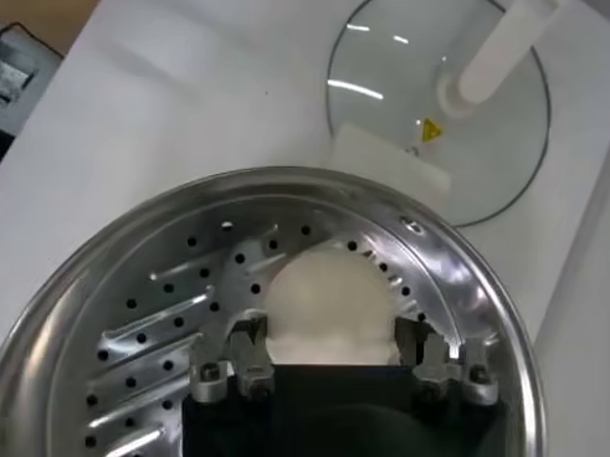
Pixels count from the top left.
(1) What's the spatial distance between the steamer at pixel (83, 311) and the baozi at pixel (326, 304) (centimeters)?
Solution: 14.2 cm
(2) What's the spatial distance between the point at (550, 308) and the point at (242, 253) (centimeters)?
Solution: 42.1 cm
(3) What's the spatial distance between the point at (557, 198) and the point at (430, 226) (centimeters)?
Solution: 37.6 cm
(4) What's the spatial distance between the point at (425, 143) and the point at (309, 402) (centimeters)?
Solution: 38.2 cm
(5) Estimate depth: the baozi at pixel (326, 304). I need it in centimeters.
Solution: 24.8 cm
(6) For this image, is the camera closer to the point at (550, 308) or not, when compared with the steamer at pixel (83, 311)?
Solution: No
